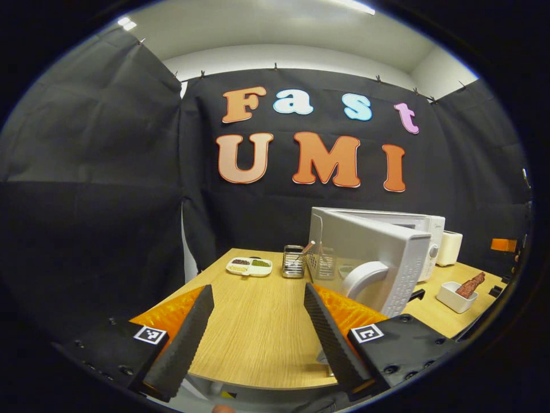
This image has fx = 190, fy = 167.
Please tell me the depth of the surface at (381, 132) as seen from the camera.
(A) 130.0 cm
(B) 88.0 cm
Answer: B
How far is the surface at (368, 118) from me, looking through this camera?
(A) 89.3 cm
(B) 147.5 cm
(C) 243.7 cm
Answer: A
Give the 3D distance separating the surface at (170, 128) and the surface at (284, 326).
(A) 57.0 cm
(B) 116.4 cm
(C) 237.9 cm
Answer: B
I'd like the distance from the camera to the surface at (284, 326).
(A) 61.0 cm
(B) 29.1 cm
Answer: B
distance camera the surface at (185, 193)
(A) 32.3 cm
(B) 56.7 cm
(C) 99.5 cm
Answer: C
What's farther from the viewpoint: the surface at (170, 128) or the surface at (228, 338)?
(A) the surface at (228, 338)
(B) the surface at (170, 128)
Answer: B
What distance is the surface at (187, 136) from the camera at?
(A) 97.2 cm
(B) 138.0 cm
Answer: A
